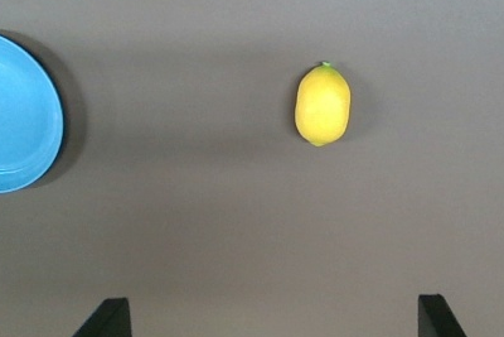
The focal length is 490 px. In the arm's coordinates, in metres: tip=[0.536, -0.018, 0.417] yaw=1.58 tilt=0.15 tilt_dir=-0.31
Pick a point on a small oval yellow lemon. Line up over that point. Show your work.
Small oval yellow lemon: pixel (323, 96)
Spot straight below the gripper: (310, 92)
Gap right in the image ~ 0.014 m
Gap up in the image ~ -0.002 m
Image right, in the arm's axes = (cos(yaw), sin(yaw)) = (cos(1.58), sin(1.58)) = (-0.009, 1.000)
Image up, in the arm's axes = (-sin(yaw), cos(yaw)) = (-1.000, -0.009)
Move = gap right * image right + gap up * image up = 0.014 * (-0.009, 1.000) + (-0.002) * (-1.000, -0.009) = (0.002, 0.014) m
New position = tip + move = (0.536, -0.018) + (0.002, 0.014) = (0.538, -0.004) m
Distance to move = sqrt(0.002**2 + 0.014**2) = 0.014 m
Lined up before moving (within 0.02 m)? 0.014 < 0.02, so yes
